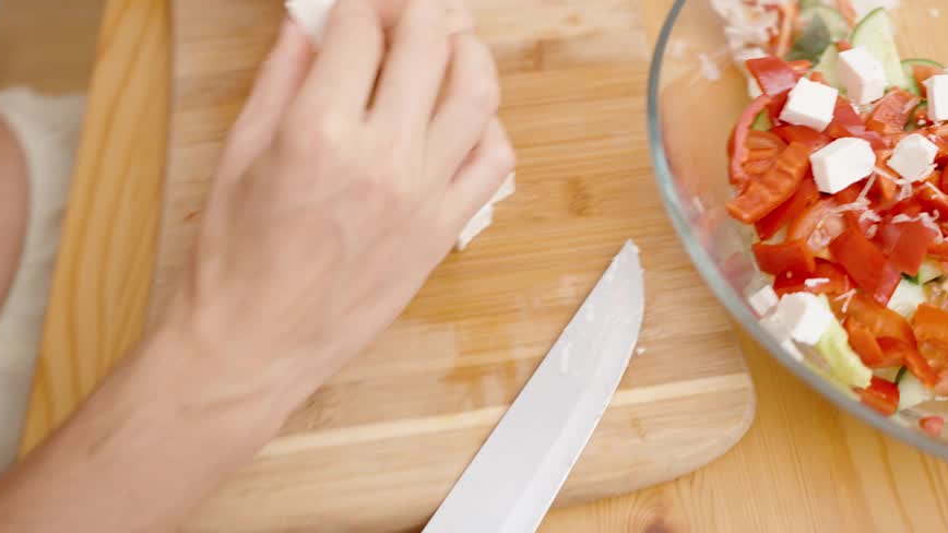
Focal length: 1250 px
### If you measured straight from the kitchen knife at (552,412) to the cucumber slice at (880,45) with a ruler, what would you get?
About 22.2 cm.

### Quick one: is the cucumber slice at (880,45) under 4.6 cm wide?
Yes.

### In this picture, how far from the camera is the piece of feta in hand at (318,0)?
About 50.5 cm.

